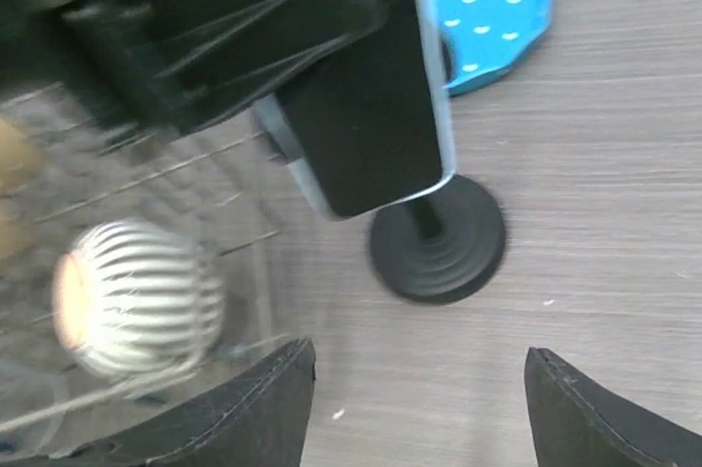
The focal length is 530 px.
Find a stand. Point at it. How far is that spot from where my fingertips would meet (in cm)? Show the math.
Where the fingertips would meet: pixel (417, 360), depth: about 14.9 cm
Stand: pixel (439, 243), depth: about 40.1 cm
Ahead = object depth - fingertip depth = 40.1 - 14.9 = 25.2 cm
Right of the fingertips: about 1.2 cm
Down from the fingertips: about -5.8 cm
Total distance = sqrt(ahead^2 + right^2 + down^2) = sqrt(25.2^2 + 1.2^2 + (-5.8)^2) = 25.9 cm
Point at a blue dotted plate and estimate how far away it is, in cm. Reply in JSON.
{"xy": [493, 14], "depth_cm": 49.6}
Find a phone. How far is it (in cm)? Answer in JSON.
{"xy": [363, 122], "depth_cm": 23.6}
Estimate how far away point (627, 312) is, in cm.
36.7
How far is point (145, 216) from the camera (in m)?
0.499
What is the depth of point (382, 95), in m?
0.225
